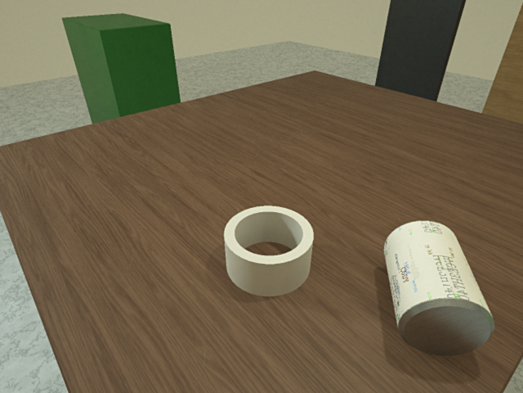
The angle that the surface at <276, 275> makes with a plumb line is 0°.
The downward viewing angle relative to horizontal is 34°.
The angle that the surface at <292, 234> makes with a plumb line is 0°.
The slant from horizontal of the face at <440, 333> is 90°.
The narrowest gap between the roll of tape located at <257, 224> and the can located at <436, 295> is 7.8 cm.
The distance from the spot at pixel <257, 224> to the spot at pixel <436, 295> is 20.9 cm.
